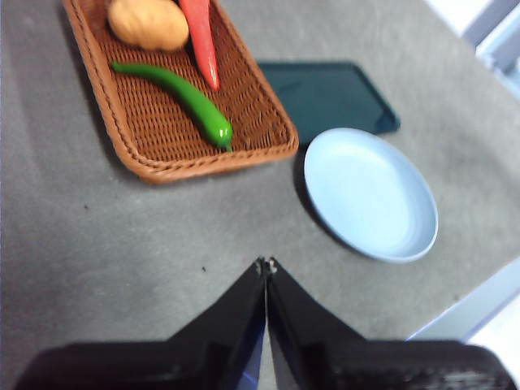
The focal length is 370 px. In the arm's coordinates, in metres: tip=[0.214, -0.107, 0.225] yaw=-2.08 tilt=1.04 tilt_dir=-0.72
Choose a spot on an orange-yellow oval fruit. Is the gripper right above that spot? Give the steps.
Orange-yellow oval fruit: pixel (149, 23)
Going straight down, the gripper lands at: (175, 383)
Gap right in the image ≈ -0.091 m
Gap up in the image ≈ 0.360 m
Image right, in the arm's axes = (cos(yaw), sin(yaw)) = (cos(-2.08), sin(-2.08)) = (-0.487, -0.873)
Image up, in the arm's axes = (-sin(yaw), cos(yaw)) = (0.873, -0.487)
Move = gap right * image right + gap up * image up = -0.091 * (-0.487, -0.873) + 0.360 * (0.873, -0.487) = (0.359, -0.096) m
Goal = tip + move = (0.214, -0.107) + (0.359, -0.096) = (0.573, -0.203) m
Length of the move = sqrt(0.359^2 + (-0.096)^2) = 0.372 m
Lined up (within 0.02 m)? 0.372 >= 0.02, so no
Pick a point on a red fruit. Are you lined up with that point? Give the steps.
Red fruit: pixel (201, 36)
Going straight down, the gripper lands at: (175, 383)
Gap right in the image ≈ -0.032 m, ignoring height (the point only appears right of the landing spot because of the viewpoint)
Gap up in the image ≈ 0.383 m
Image right, in the arm's axes = (cos(yaw), sin(yaw)) = (cos(-2.08), sin(-2.08)) = (-0.487, -0.873)
Image up, in the arm's axes = (-sin(yaw), cos(yaw)) = (0.873, -0.487)
Move = gap right * image right + gap up * image up = -0.032 * (-0.487, -0.873) + 0.383 * (0.873, -0.487) = (0.350, -0.159) m
Goal = tip + move = (0.214, -0.107) + (0.350, -0.159) = (0.564, -0.266) m
Length of the move = sqrt(0.350^2 + (-0.159)^2) = 0.384 m
Lined up (within 0.02 m)? 0.384 >= 0.02, so no
